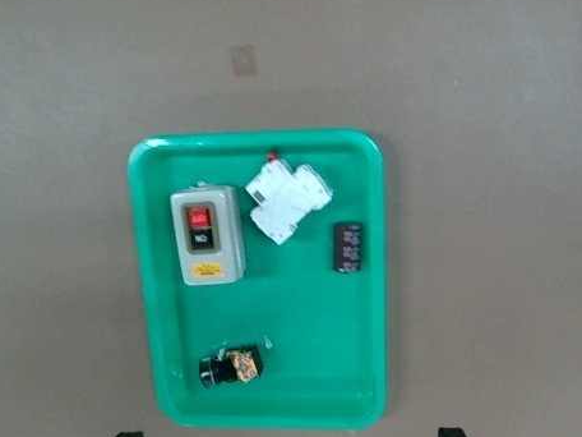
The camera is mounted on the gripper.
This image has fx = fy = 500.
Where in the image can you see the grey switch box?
(207, 234)

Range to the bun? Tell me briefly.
There isn't a bun in this view.

